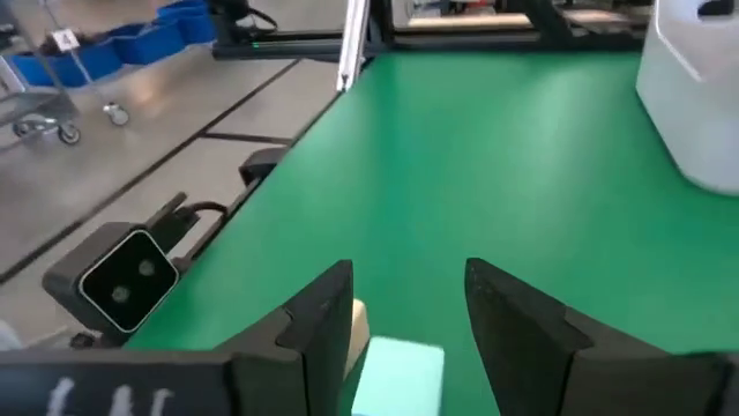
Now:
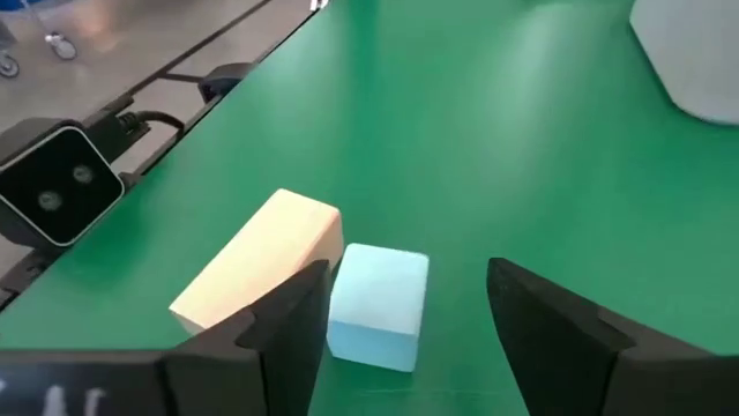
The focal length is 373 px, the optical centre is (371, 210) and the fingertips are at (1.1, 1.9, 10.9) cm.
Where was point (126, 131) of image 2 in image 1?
[180, 221]
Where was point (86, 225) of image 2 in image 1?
[146, 313]
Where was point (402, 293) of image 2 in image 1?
[420, 390]
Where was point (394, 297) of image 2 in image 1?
[413, 394]
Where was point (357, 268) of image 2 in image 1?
[379, 364]
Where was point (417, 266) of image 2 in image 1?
[433, 360]
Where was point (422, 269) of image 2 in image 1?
[438, 364]
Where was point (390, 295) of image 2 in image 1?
[410, 392]
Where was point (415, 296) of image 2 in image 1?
[432, 393]
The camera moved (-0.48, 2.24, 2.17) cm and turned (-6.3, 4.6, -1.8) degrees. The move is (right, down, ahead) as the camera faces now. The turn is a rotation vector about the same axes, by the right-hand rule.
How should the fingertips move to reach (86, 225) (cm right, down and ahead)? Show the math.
Match in image 1: (146, 313)
Lens distortion: small
Corrected for the turn = (146, 313) rotated by (6.3, -4.6, 1.8) degrees = (106, 267)
Shift in y = 267 − 225 = 42 px
Pixels from centre = 267 − 210 = 57 px
Depth = (focal length × move down − pixels from centre × move ahead) ÷ shift = (373 × 2.24 − 57 × 2.17) ÷ 42 = (835.52 − 123.69) ÷ 42 = 711.83 ÷ 42 = 16.9 cm
Right of the camera ≈ -13.1 cm
Down from the camera ≈ 0.7 cm
From the fingertips = (right, down, depth) − fingertips = (-13.1, 0.7, 16.9) − (1.1, 1.9, 10.9) = (-14.2, -1.2, 6.0) cm
Would closing now pinch that exact spot? no
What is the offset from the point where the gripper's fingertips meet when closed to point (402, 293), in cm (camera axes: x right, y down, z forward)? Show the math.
Match in image 1: (420, 390)
Lens distortion: small
Corrected for the turn = (420, 390) rotated by (6.3, -4.6, 1.8) degrees = (384, 342)
Shift in y = 342 − 293 = 49 px
Pixels from centre = 342 − 210 = 132 px
Depth = (focal length × move down − pixels from centre × move ahead) ÷ shift = (373 × 2.24 − 132 × 2.17) ÷ 49 = (835.52 − 286.44) ÷ 49 = 549.08 ÷ 49 = 11.2 cm
Right of the camera = (x − centre x) × depth ÷ focal length = (402 − 371) × 11.2 ÷ 373 = 0.9 cm
Down from the camera = (y − centre y) × depth ÷ focal length = (293 − 210) × 11.2 ÷ 373 = 2.5 cm
From the fingertips = (right, down, depth) − fingertips = (0.9, 2.5, 11.2) − (1.1, 1.9, 10.9) = (-0.2, 0.6, 0.3) cm
Would closing now pinch that exact spot? yes
